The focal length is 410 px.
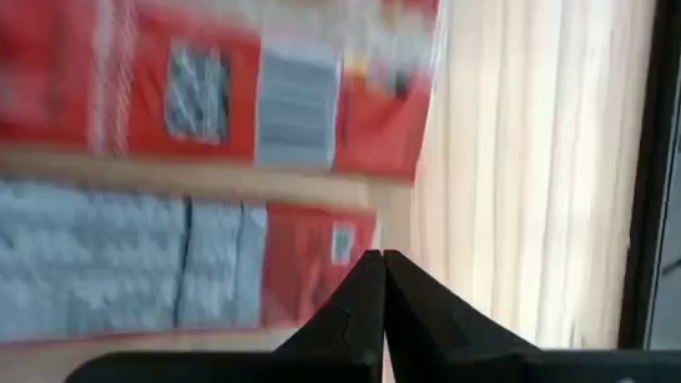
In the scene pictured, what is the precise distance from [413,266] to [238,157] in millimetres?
68

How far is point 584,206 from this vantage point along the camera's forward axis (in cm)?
28.5

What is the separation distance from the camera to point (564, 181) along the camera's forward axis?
0.263m

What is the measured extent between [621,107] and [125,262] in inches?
13.38

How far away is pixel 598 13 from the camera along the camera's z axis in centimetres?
25.9

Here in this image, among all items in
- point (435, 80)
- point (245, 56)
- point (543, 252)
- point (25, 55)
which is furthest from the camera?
point (543, 252)

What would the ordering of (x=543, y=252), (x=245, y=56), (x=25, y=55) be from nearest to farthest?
(x=25, y=55) → (x=245, y=56) → (x=543, y=252)

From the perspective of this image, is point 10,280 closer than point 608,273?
Yes

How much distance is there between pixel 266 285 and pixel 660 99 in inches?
13.47

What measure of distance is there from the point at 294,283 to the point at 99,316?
0.063 m

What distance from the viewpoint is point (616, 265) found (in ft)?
1.086

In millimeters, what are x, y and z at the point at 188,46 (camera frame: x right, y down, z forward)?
(-43, -42, 117)

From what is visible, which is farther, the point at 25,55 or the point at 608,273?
the point at 608,273

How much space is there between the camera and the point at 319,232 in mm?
154

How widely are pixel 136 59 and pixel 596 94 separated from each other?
0.935ft

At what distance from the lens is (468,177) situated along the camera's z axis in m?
0.206

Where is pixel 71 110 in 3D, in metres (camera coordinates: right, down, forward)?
(-0.069, -0.021, 0.104)

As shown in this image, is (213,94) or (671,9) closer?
(213,94)

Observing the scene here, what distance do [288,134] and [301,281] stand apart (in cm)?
5.5

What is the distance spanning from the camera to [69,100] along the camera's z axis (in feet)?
0.339

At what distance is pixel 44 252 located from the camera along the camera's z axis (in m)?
0.105

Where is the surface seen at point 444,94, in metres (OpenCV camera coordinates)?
(0.049, -0.045, 0.187)

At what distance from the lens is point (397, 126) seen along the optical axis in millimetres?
168
